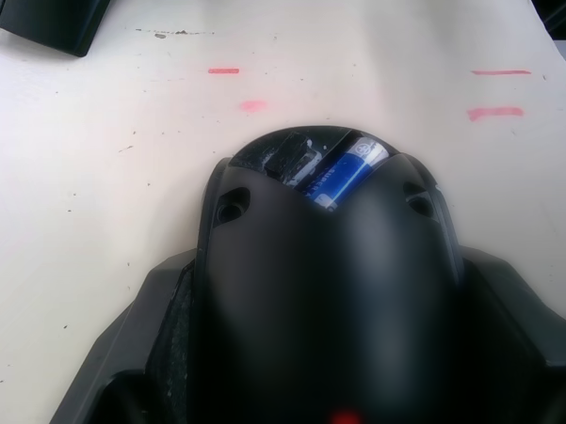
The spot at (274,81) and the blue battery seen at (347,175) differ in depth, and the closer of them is the blue battery seen at (347,175).
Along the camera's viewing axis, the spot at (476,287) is 7.4cm out.
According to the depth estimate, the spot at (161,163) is 11.1cm from the camera.
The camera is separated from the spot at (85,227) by 10.5cm.
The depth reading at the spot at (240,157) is 9.5cm.
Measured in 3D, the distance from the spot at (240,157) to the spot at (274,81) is 5.2cm.
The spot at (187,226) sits 10.7cm from the camera.
